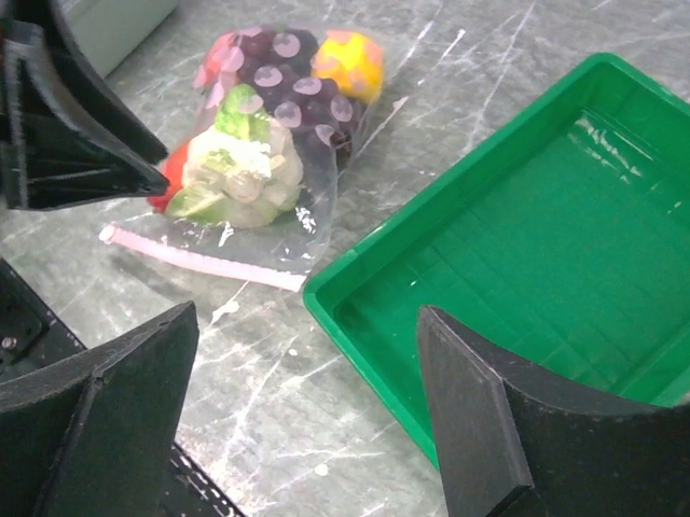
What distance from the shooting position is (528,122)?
0.435m

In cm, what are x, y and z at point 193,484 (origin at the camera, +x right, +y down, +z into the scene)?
(-13.7, 20.4, 41.6)

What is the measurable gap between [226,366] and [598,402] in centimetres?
41.4

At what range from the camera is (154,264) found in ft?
1.624

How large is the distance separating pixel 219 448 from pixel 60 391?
15.24 inches

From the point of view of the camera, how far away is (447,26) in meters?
0.557

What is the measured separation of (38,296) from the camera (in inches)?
19.60

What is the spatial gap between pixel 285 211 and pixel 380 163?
0.387ft

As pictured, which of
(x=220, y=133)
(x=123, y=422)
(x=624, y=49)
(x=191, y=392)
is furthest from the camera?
(x=624, y=49)

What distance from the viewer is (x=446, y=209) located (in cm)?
45.7

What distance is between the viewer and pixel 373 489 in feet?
1.309

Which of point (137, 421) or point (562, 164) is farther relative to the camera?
point (562, 164)

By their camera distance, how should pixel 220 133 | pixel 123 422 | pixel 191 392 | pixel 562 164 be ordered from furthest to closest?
pixel 562 164
pixel 191 392
pixel 220 133
pixel 123 422

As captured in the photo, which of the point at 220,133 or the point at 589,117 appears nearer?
the point at 220,133

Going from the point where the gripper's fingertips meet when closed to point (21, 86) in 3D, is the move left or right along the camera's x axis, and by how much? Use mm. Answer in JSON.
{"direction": "left", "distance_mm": 132}

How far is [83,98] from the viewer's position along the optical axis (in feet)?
0.832

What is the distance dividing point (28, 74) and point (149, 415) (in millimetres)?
175

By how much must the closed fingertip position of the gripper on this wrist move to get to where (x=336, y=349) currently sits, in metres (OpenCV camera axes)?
(0.004, 0.068, 0.294)

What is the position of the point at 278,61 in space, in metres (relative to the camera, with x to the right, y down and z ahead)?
(-0.064, -0.189, 0.445)

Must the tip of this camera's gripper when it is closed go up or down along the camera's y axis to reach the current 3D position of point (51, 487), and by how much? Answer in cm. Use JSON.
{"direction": "down", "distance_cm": 1.7}

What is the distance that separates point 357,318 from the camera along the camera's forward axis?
44.6 centimetres

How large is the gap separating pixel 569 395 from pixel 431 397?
0.187 feet

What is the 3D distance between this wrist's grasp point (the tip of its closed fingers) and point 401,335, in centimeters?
30.0

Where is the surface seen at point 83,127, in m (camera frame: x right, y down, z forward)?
(-0.131, -0.065, 0.227)

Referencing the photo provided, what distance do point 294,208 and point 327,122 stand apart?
90mm

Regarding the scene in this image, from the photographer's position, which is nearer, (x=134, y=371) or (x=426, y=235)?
(x=134, y=371)

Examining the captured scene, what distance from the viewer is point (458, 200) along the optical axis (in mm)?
458
